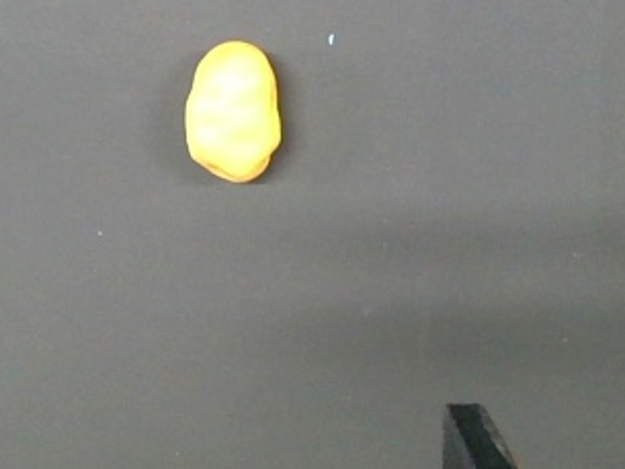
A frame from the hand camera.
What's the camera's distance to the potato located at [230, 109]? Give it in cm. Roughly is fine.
50 centimeters.
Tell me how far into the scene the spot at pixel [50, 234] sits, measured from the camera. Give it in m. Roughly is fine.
0.58 meters.
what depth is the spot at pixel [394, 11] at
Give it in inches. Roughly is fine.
21 inches.
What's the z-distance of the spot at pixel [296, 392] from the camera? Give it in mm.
609 millimeters.
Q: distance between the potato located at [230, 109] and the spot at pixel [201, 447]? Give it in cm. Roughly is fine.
27 centimeters.
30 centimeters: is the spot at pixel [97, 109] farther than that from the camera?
Yep.
